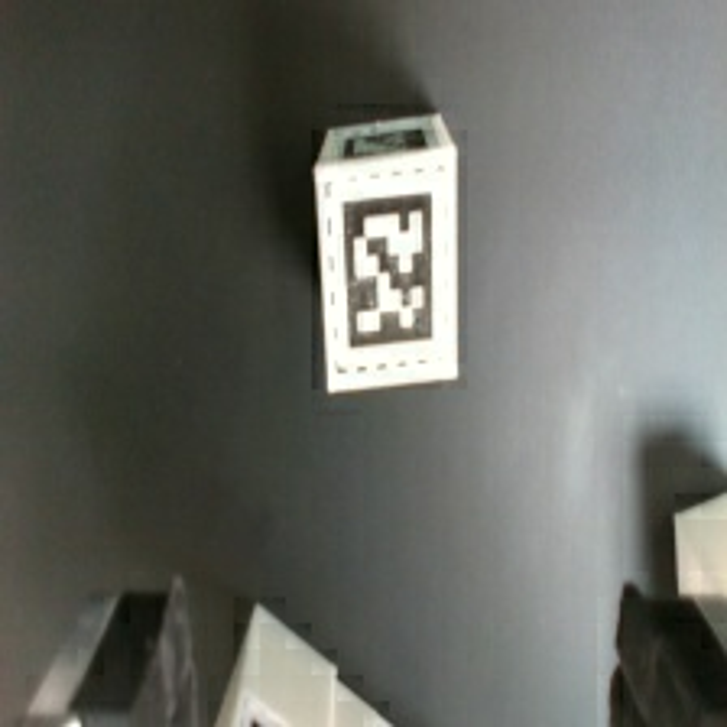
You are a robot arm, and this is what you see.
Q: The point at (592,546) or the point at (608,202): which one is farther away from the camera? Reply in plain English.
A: That's the point at (592,546).
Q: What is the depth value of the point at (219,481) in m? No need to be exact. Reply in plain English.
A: The point at (219,481) sits about 0.16 m away.
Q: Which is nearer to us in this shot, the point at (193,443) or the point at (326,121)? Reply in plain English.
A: Looks like the point at (326,121).
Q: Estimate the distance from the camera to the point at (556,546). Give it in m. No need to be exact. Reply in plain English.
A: 0.16 m or so.
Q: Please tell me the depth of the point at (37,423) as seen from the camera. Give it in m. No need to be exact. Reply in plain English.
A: It's 0.16 m away.
